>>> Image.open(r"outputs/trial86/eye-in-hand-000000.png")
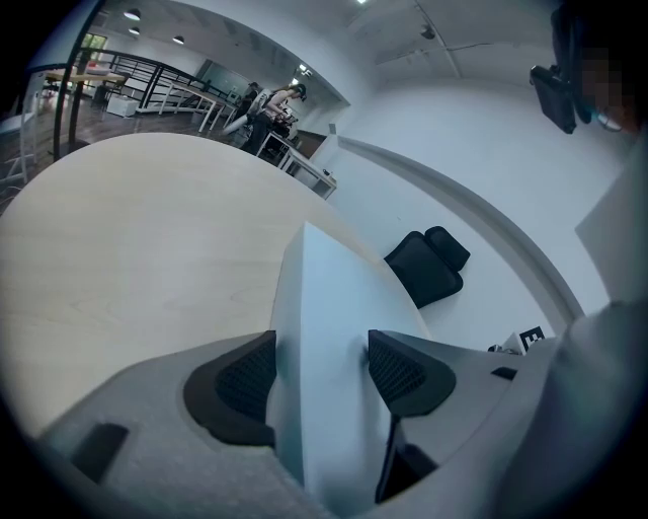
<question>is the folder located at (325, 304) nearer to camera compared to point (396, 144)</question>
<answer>Yes</answer>
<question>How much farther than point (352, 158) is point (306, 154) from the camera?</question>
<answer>1334mm</answer>
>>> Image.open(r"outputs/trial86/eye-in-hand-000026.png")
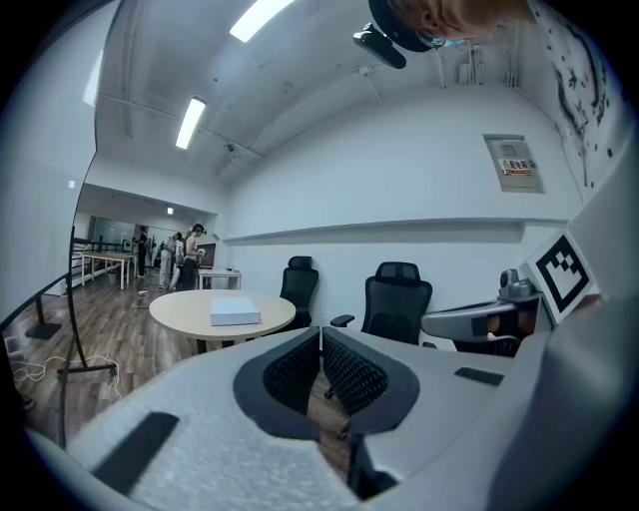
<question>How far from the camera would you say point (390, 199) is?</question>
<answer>1177mm</answer>
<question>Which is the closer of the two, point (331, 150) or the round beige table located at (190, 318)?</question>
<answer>The round beige table located at (190, 318)</answer>
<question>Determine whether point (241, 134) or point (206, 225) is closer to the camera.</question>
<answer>Point (241, 134)</answer>
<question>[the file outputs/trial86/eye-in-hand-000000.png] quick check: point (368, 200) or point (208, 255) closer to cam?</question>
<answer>Point (208, 255)</answer>
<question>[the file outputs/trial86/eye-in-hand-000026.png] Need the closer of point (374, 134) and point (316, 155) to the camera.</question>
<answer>Point (374, 134)</answer>
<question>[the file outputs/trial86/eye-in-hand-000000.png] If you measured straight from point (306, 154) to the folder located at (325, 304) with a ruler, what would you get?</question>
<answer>4280mm</answer>
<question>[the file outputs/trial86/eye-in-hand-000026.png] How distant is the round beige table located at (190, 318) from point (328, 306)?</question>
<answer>1251mm</answer>
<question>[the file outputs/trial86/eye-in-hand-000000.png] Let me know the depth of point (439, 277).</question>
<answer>832mm</answer>
